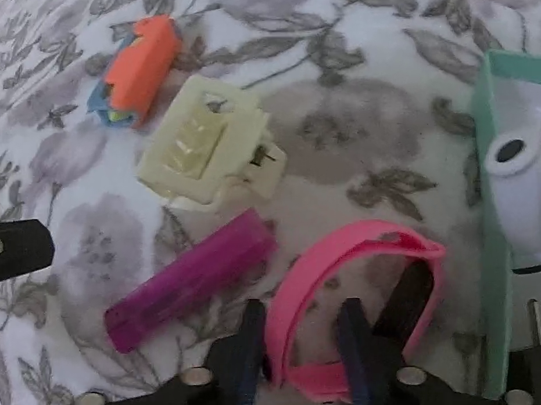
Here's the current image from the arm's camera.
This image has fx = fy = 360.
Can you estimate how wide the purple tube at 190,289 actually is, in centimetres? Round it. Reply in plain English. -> Width-wise, the purple tube at 190,289 comes in at 2 centimetres.
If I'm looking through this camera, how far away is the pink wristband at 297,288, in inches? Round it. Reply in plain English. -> From the viewpoint of this photo, the pink wristband at 297,288 is 4 inches away.
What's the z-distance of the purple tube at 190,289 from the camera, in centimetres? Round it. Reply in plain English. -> The depth of the purple tube at 190,289 is 13 centimetres.
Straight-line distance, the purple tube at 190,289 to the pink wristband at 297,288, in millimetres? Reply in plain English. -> Straight-line distance, the purple tube at 190,289 to the pink wristband at 297,288: 48 millimetres.
